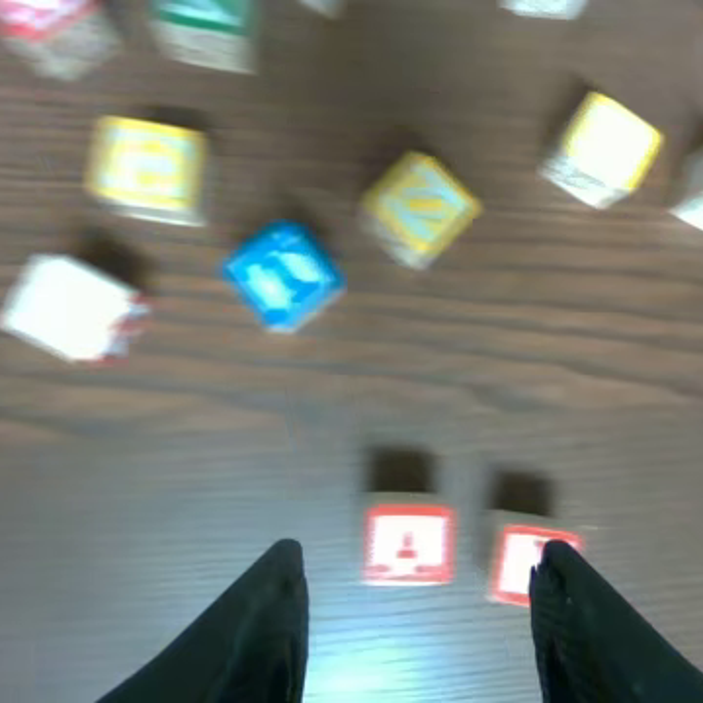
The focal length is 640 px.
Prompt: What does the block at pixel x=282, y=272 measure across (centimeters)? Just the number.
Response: 3.3

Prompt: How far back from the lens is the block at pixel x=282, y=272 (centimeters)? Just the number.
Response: 23.4

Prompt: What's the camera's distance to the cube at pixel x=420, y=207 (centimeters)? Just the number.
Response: 24.3

